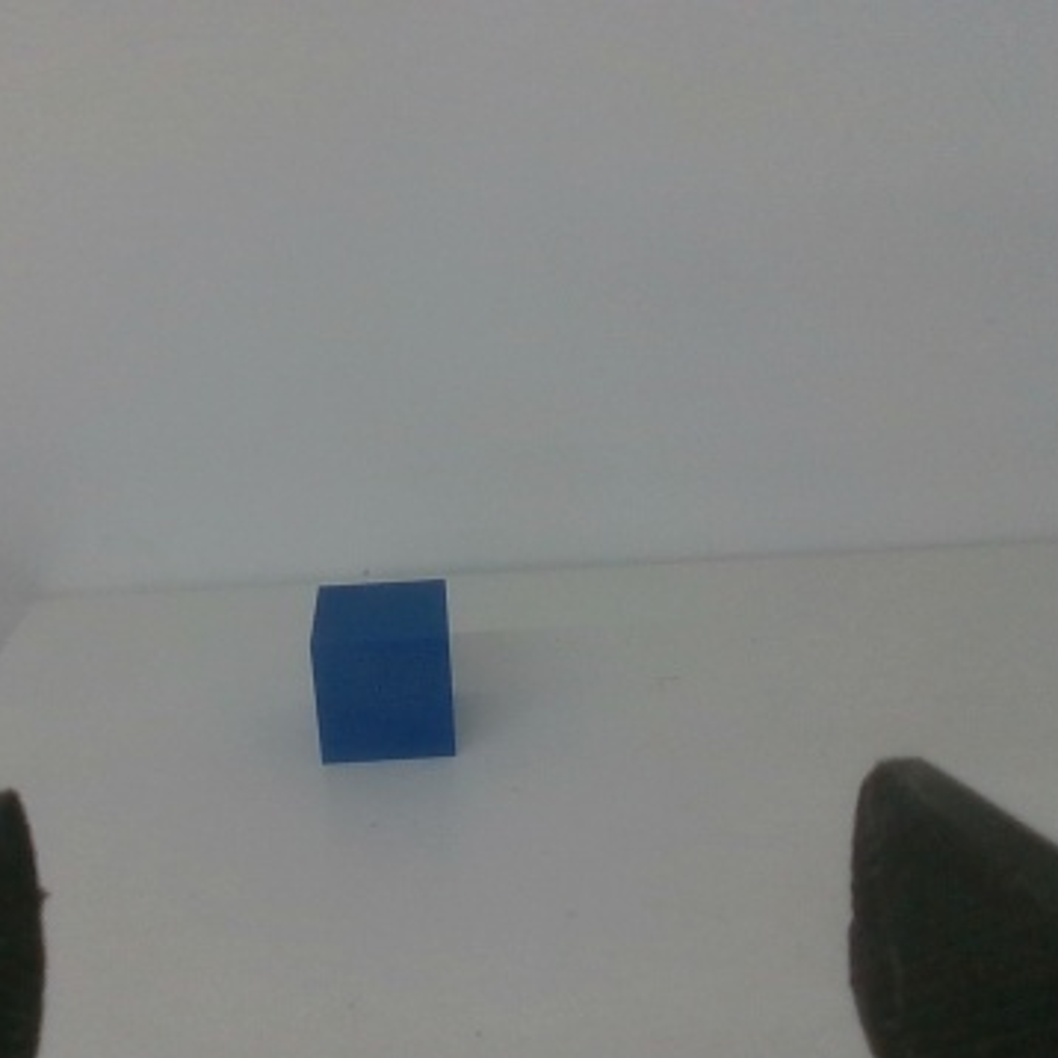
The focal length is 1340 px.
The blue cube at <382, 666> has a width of 5.0 centimetres.
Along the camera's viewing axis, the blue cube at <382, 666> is 49.3 centimetres out.
